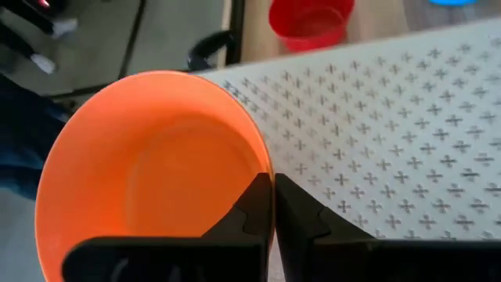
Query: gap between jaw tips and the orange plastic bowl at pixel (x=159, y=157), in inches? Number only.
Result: 3
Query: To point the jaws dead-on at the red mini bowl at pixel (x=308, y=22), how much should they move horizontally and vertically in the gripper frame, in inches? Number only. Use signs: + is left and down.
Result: [-3, -4]
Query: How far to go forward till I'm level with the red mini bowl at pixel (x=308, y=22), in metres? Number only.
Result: 0.36
